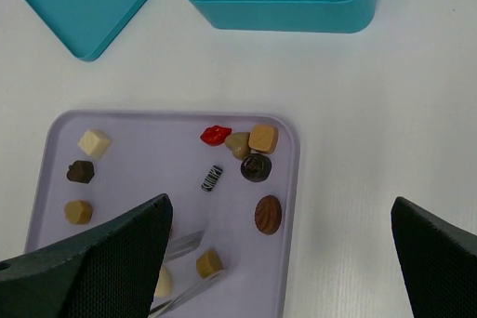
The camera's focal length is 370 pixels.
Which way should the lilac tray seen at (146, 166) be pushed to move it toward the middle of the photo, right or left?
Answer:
Right.
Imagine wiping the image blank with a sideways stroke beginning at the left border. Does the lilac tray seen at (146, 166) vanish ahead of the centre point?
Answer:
Yes.
